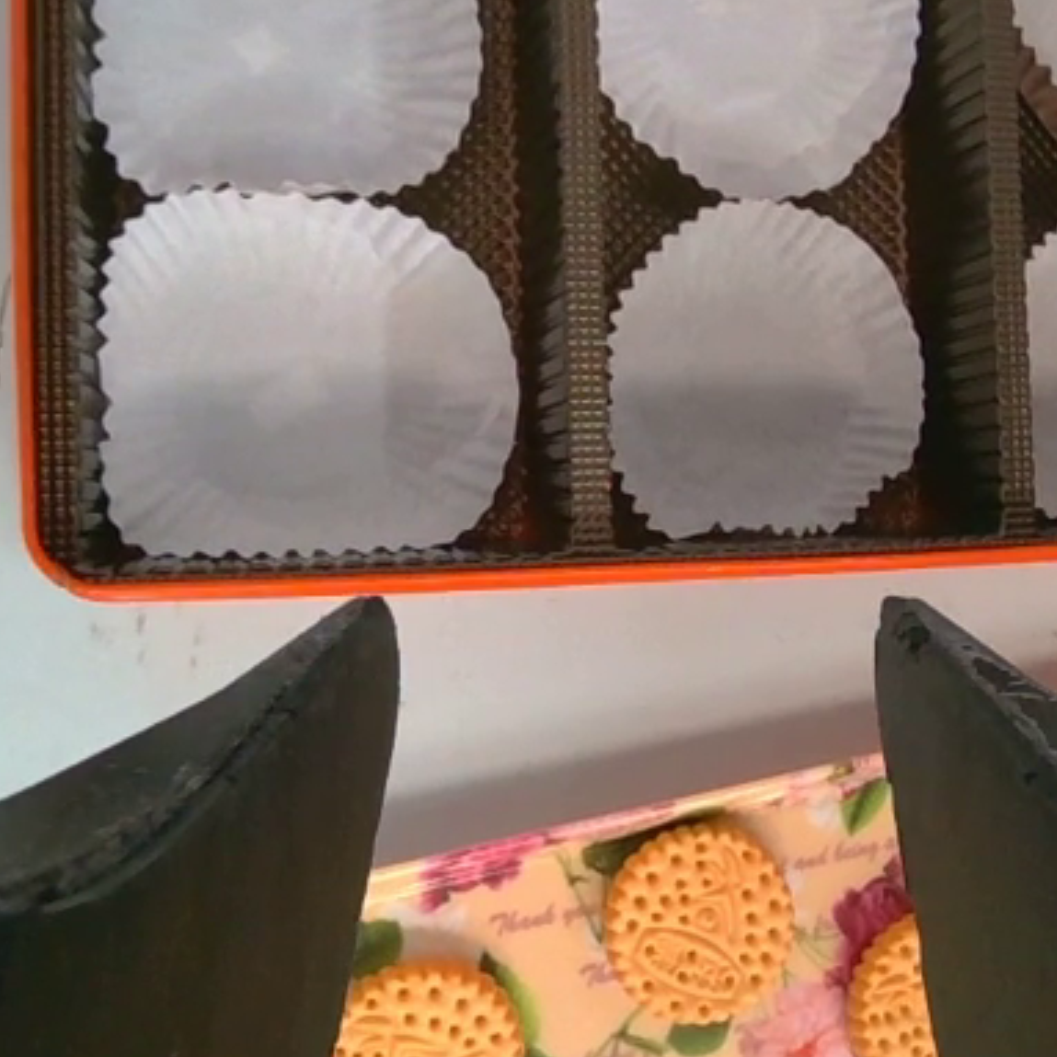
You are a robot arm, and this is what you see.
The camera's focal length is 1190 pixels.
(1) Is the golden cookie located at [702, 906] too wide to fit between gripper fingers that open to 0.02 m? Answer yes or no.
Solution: Yes
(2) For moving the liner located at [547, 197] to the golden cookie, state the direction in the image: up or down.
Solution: Down
